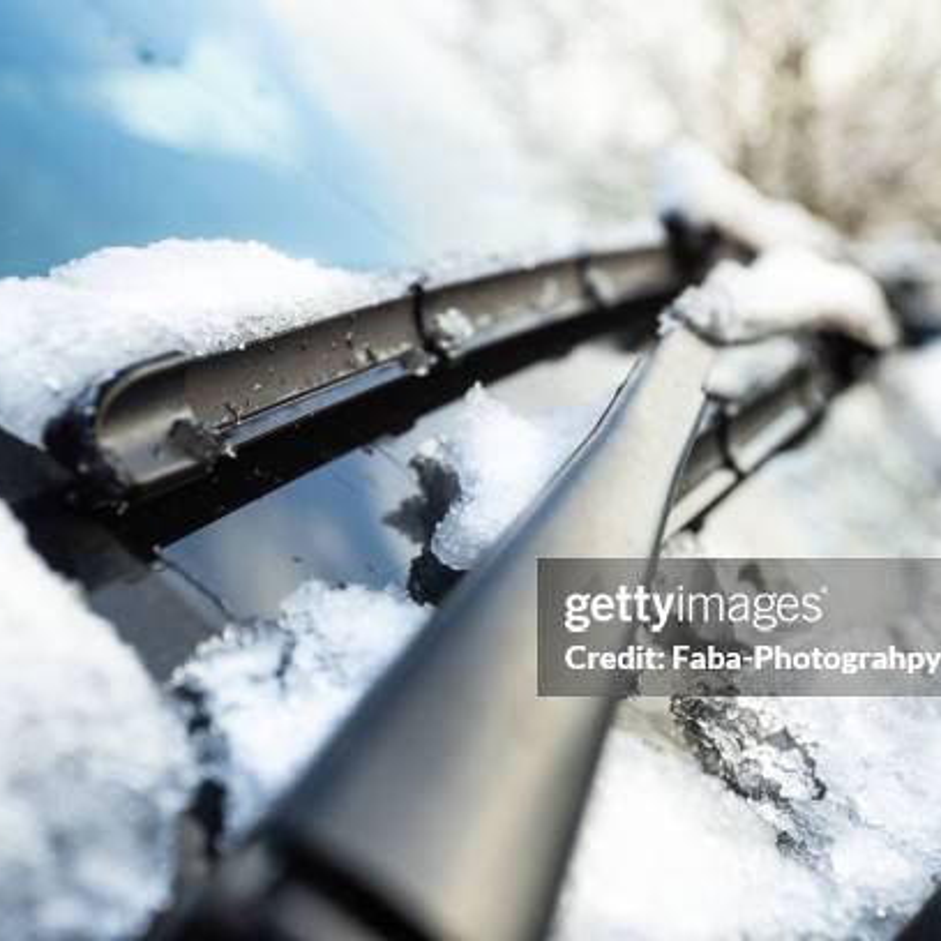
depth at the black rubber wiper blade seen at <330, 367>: 0.255 metres.
